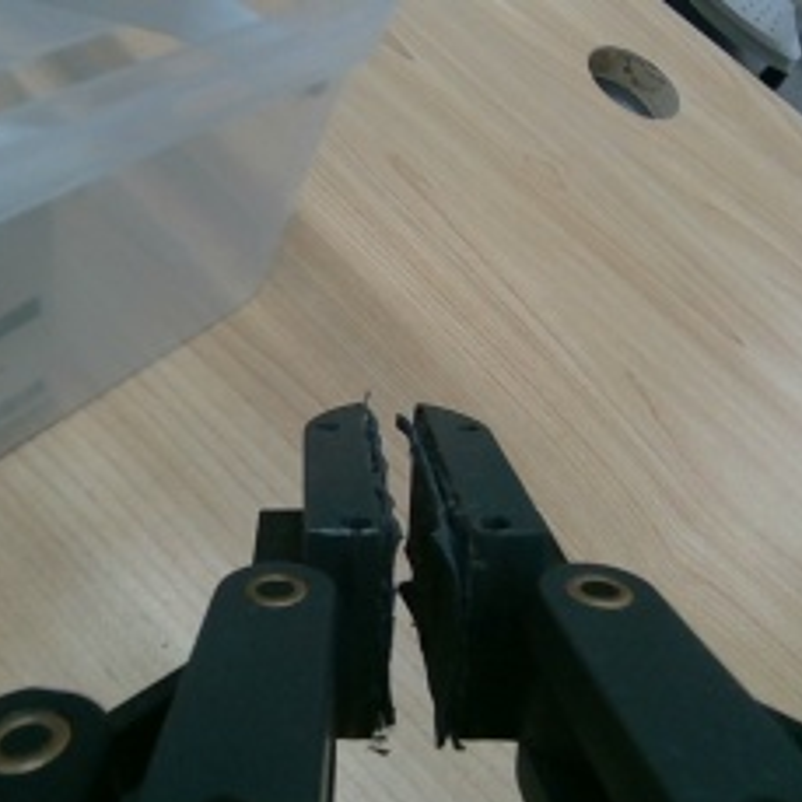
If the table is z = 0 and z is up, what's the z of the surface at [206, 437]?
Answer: 0.0 cm
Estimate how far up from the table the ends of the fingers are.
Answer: 8.8 cm
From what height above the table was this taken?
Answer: 18.2 cm
